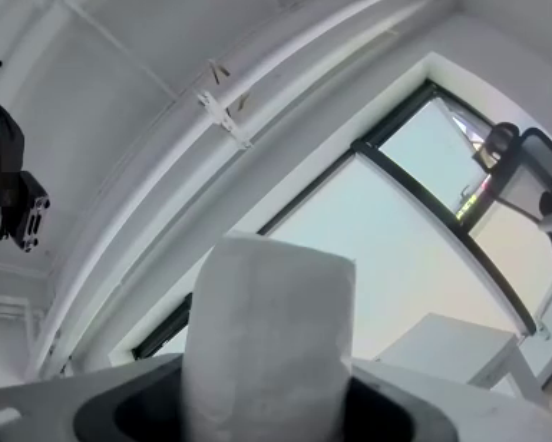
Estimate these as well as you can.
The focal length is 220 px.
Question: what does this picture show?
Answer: A tilted, wide-angle wrist view of a room with a black-framed window and a pale ceiling, with a plain whitish object up close between dark gripper parts.

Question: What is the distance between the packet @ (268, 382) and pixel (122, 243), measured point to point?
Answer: 53.4 inches

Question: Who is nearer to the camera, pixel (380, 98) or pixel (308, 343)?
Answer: pixel (308, 343)

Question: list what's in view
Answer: white wrapped-looking object, dark gripper parts, window, ceiling beam, black equipment

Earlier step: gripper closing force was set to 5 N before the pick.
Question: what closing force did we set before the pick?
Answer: 5 N

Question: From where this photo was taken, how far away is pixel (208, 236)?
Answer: 51.4 inches

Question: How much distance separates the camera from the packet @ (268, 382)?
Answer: 2.7 inches

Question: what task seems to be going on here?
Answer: The gripper seems to be holding or moving a pale packet-like object, but the exact task isn't clear.

